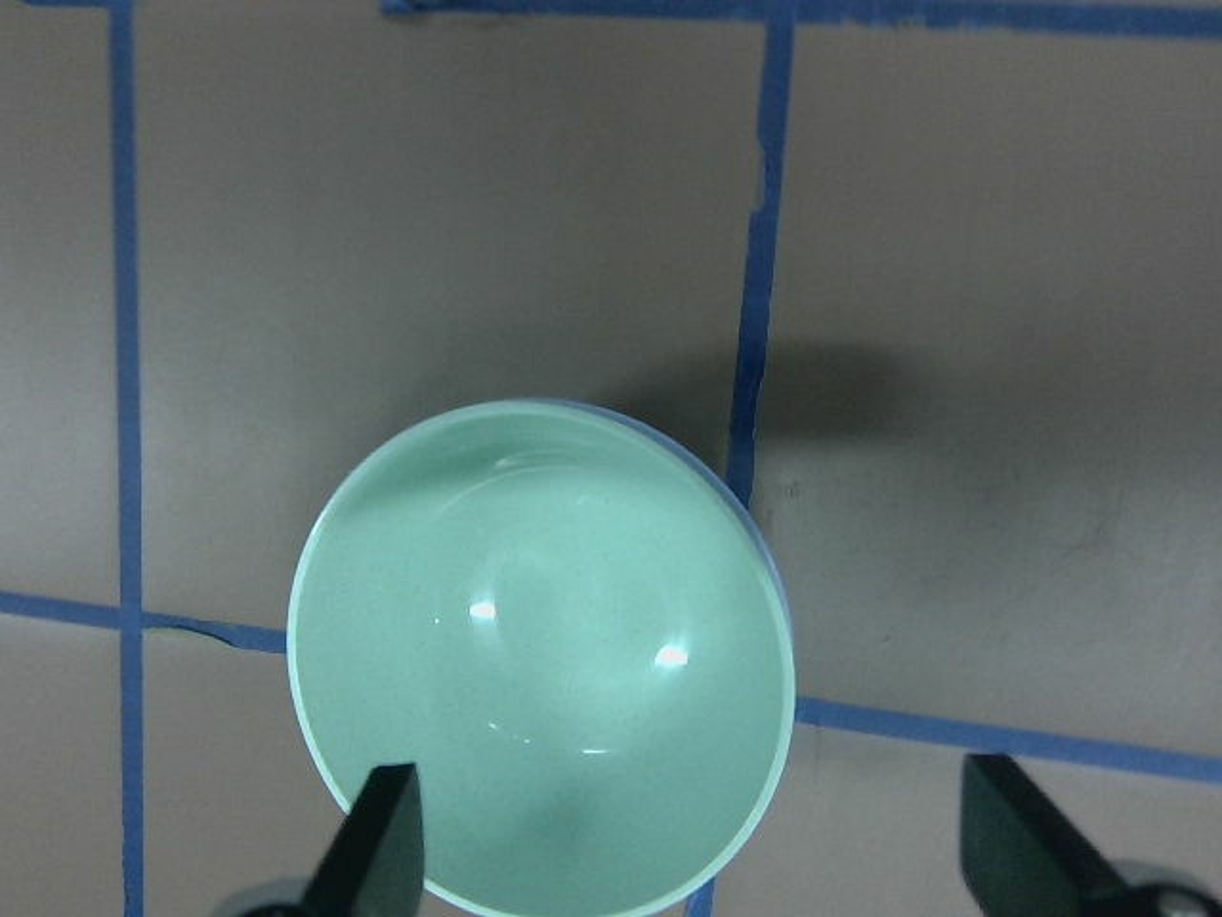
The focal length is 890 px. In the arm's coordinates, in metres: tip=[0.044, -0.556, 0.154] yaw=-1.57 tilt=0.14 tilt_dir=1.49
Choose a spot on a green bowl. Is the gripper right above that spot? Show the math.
Green bowl: at (537, 610)
Going straight down, the gripper lands at: (712, 588)
Error right in the image ≈ -0.065 m
Error up in the image ≈ -0.013 m
Image right, in the arm's axes = (cos(yaw), sin(yaw)) = (cos(-1.57), sin(-1.57)) = (0.001, -1.000)
Image up, in the arm's axes = (-sin(yaw), cos(yaw)) = (1.000, 0.001)
Move = error right × image right + error up × image up = -0.065 × (0.001, -1.000) + (-0.013) × (1.000, 0.001) = (-0.013, 0.065) m
Target = tip + move = (0.044, -0.556) + (-0.013, 0.065) = (0.031, -0.491) m
Length of the move = √((-0.013)² + 0.065²) = 0.066 m
Lined up (within 0.02 m)? 0.066 ≥ 0.02, so no
